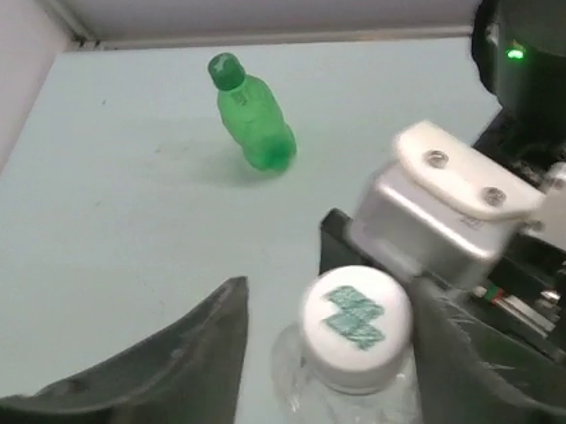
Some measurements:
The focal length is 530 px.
Leave the rightmost of the two items and take the other. Which one gets taken, the white cap at <355, 312> or the green cap at <227, 70>?
Answer:
The green cap
If a depth cutoff kept only the closer of the white cap at <355, 312> and the bottle at <251, 113>, would the white cap at <355, 312> be cut out?
Answer:
No
Which direction would be a mistaken instruction for sliding from the green cap at <227, 70> over to the white cap at <355, 312> in this image, right or left?
Answer:
Left
With equal real widths, which would appear wider in the image: the white cap at <355, 312> or the green cap at <227, 70>?
Answer:
The white cap
